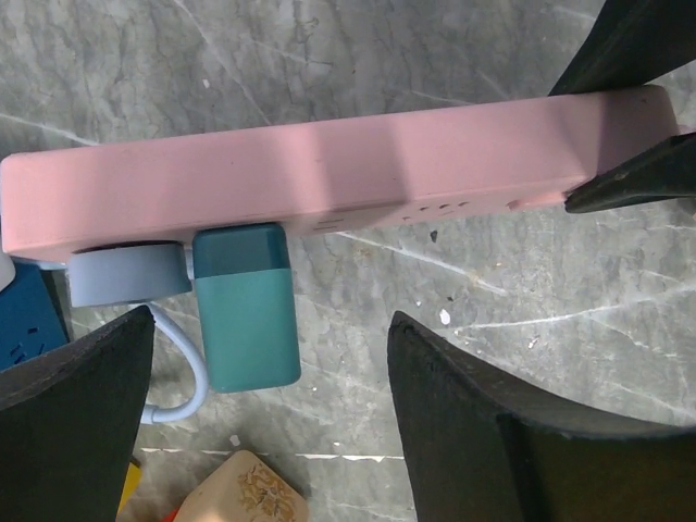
Operator: If the picture were rotated 270 degrees clockwise, would the pink power strip appear above or below the teal plug?
Robot: above
Operator: If a robot mixed up left and right and fetched what it thought was the left one of the pink power strip and the teal plug in this image, which would it bring, the teal plug or the pink power strip?
Robot: the pink power strip
